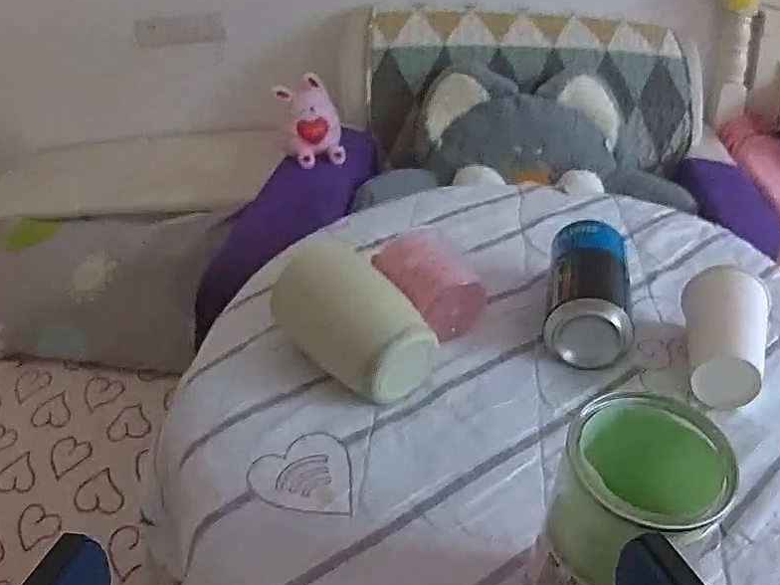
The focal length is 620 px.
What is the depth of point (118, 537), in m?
0.84
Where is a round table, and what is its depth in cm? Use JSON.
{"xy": [433, 574], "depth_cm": 31.0}
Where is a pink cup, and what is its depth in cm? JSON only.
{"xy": [433, 283], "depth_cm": 42.9}
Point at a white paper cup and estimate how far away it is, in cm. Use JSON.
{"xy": [726, 335], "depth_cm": 35.8}
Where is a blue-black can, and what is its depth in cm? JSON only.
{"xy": [589, 295], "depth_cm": 39.1}
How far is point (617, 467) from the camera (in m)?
0.23
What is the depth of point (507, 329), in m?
0.46
